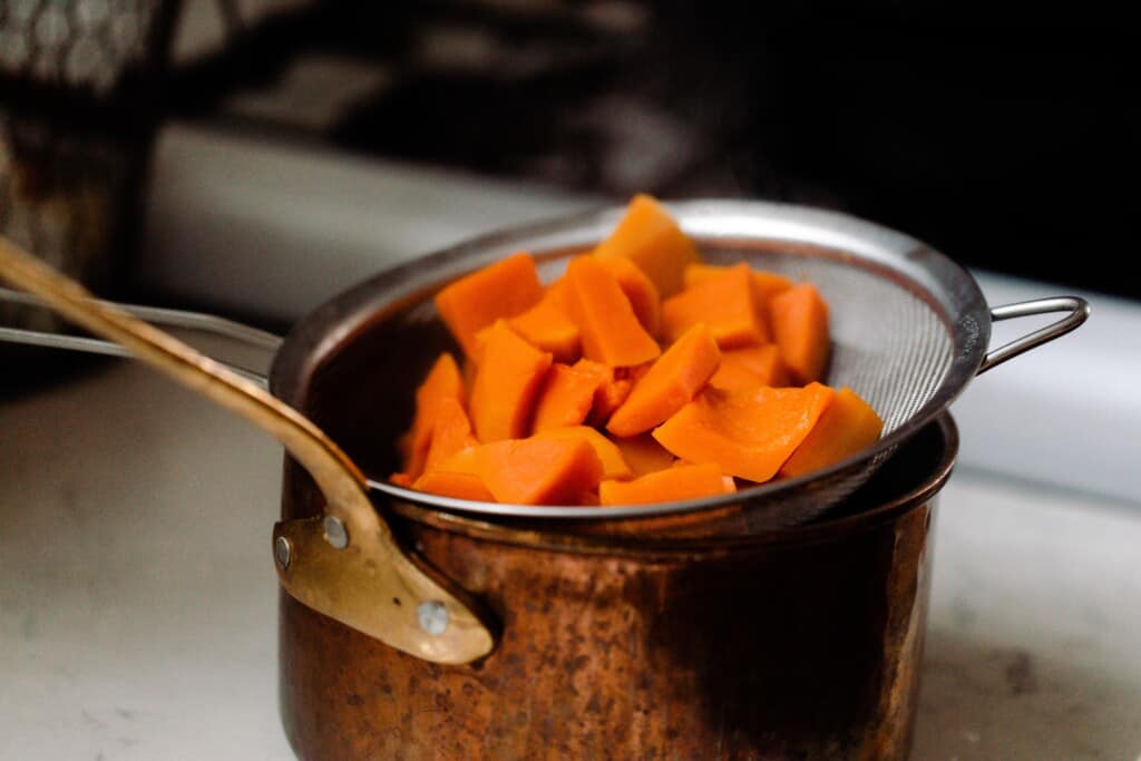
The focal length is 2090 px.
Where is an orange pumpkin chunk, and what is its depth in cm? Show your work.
Position in the image: (745, 427)
Edges: (661, 442), (822, 411)
Span in the image = √((822 − 661)² + (442 − 411)²) = 164 px
Actual span ≈ 4.2 cm
Distance from the camera = focal length × actual span ÷ span in the image = 2090 × 4.2 ÷ 164 = 53.5 cm
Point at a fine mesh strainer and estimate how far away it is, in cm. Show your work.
Position in the image: (847, 257)
Edges: (282, 354), (1086, 315)
Span in the image = √((1086 − 282)² + (354 − 315)²) = 805 px
Actual span ≈ 23.4 cm
Distance from the camera = focal length × actual span ÷ span in the image = 2090 × 23.4 ÷ 805 = 60.8 cm
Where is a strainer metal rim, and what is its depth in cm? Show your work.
Position in the image: (703, 227)
Edges: (275, 359), (983, 301)
Span in the image = √((983 − 275)² + (359 − 301)²) = 710 px
Actual span ≈ 20.3 cm
Distance from the camera = focal length × actual span ÷ span in the image = 2090 × 20.3 ÷ 710 = 59.8 cm
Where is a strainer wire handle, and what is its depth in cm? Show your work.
Position in the image: (1040, 334)
Edges: (976, 373), (1084, 299)
Span in the image = √((1084 − 976)² + (373 − 299)²) = 131 px
Actual span ≈ 3.4 cm
Distance from the camera = focal length × actual span ÷ span in the image = 2090 × 3.4 ÷ 131 = 54.2 cm
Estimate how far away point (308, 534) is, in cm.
50.5
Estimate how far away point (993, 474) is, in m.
0.73
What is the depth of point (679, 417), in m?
0.53
